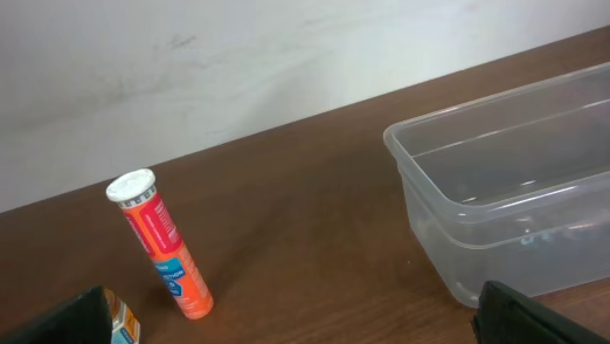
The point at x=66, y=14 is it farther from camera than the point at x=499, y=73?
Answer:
Nope
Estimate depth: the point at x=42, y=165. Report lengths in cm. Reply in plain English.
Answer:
Measured from the camera, the point at x=42, y=165 is 59.4 cm away.
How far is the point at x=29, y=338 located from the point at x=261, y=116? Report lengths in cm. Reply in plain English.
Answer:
The straight-line distance between the point at x=29, y=338 and the point at x=261, y=116 is 57.1 cm.
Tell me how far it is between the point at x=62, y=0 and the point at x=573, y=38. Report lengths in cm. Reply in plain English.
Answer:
The point at x=62, y=0 and the point at x=573, y=38 are 80.0 cm apart.
